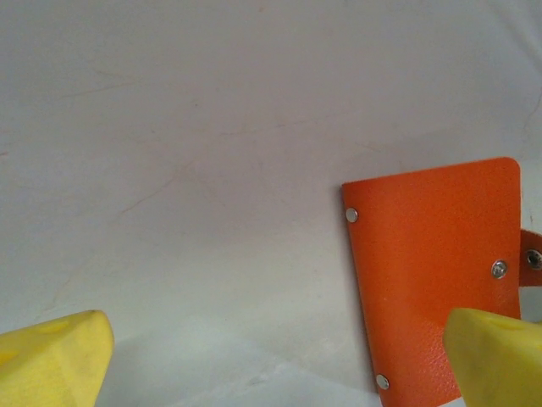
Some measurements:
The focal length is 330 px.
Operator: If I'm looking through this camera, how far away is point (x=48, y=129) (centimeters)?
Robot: Approx. 12.1 centimeters.
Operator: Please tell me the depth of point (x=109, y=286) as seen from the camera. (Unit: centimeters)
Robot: Approx. 12.5 centimeters.
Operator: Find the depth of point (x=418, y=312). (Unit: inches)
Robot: Approx. 5.6 inches.
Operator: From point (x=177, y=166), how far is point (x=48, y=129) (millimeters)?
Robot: Approx. 48 millimeters.
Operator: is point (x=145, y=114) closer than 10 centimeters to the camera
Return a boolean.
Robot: False
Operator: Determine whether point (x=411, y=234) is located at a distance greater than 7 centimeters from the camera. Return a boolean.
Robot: True
